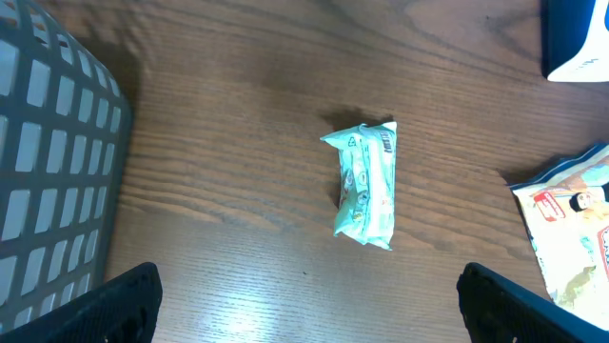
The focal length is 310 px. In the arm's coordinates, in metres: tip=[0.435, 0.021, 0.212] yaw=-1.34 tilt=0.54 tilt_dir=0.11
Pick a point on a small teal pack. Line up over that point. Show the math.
Small teal pack: pixel (364, 143)
Spot straight below the gripper: (288, 222)
Offset right in the picture: about 0.066 m
Offset up in the picture: about 0.076 m
Picture right, in the arm's axes = (cos(yaw), sin(yaw)) = (cos(-1.34), sin(-1.34)) = (0.229, -0.973)
Picture up, in the arm's axes = (-sin(yaw), cos(yaw)) = (0.973, 0.229)
Move = offset right * picture right + offset up * picture up = 0.066 * (0.229, -0.973) + 0.076 * (0.973, 0.229) = (0.089, -0.047) m
Target = tip + move = (0.435, 0.021) + (0.089, -0.047) = (0.524, -0.026) m
Length of the move = sqrt(0.089^2 + (-0.047)^2) = 0.101 m
Lined up to begin with (within 0.02 m)? 0.101 >= 0.02, so no
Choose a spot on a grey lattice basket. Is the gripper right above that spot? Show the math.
Grey lattice basket: pixel (64, 108)
Spot straight below the gripper: (288, 222)
Offset right in the picture: about -0.147 m
Offset up in the picture: about 0.081 m
Picture right, in the arm's axes = (cos(yaw), sin(yaw)) = (cos(-1.34), sin(-1.34)) = (0.229, -0.973)
Picture up, in the arm's axes = (-sin(yaw), cos(yaw)) = (0.973, 0.229)
Move = offset right * picture right + offset up * picture up = -0.147 * (0.229, -0.973) + 0.081 * (0.973, 0.229) = (0.045, 0.162) m
Target = tip + move = (0.435, 0.021) + (0.045, 0.162) = (0.480, 0.183) m
Length of the move = sqrt(0.045^2 + 0.162^2) = 0.168 m
Lined up (within 0.02 m)? 0.168 >= 0.02, so no
